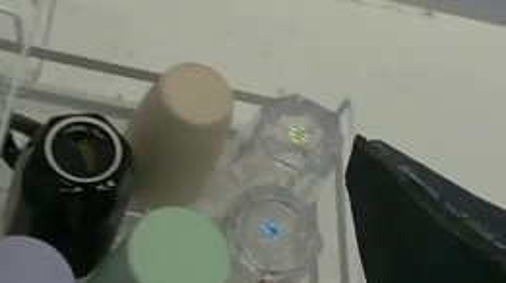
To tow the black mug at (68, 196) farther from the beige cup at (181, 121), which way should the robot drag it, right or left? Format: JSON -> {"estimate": "left"}
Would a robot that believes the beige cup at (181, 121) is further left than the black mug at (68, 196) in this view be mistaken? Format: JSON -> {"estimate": "yes"}
